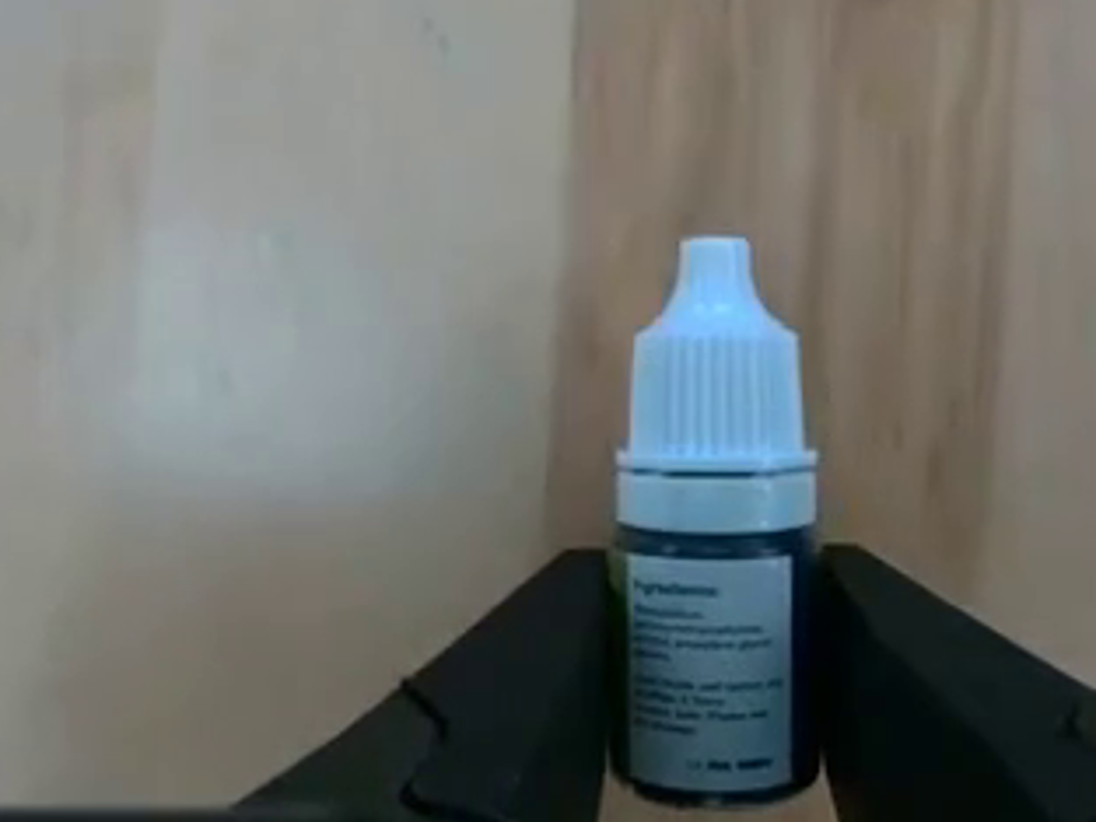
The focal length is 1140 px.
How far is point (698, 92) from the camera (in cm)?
11.7
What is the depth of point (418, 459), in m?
0.116
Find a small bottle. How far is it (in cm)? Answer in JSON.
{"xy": [719, 463], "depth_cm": 9.3}
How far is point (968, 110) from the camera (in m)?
0.117
